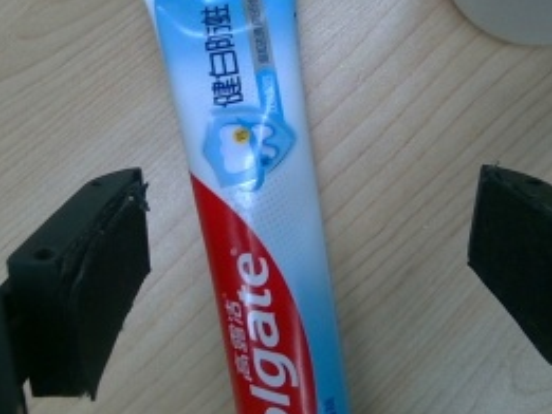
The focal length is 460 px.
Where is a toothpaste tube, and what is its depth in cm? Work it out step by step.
Pixel: (223, 11)
Edges: (197, 204), (316, 187)
Size in the image = sqrt((316 - 197)^2 + (204 - 187)^2) = 120 px
Real size ≈ 4.2 cm
Depth = focal length * real size / size in the image = 460 * 4.2 / 120 = 16.1 cm
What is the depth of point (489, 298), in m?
0.169
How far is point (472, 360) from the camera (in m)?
0.169
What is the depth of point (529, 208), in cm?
8.0
